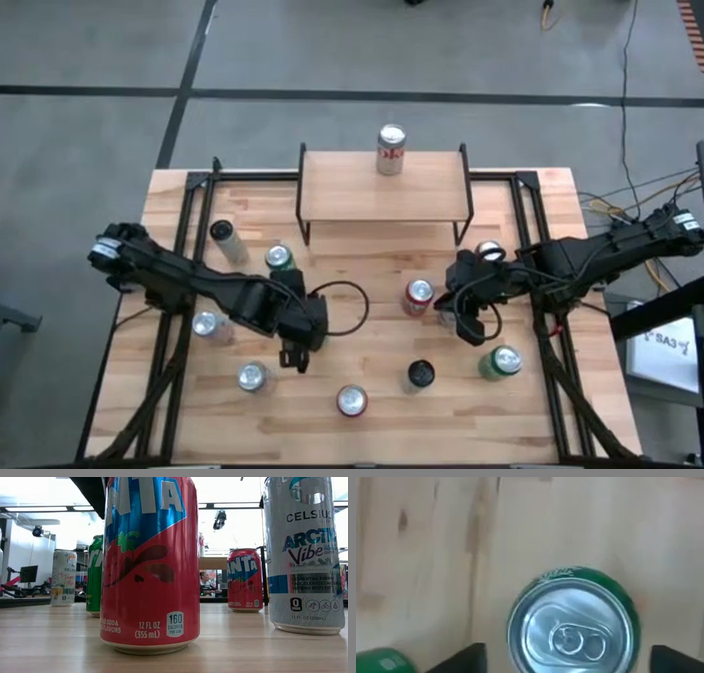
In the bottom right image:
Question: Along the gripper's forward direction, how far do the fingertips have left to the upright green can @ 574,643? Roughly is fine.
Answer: 3 centimetres

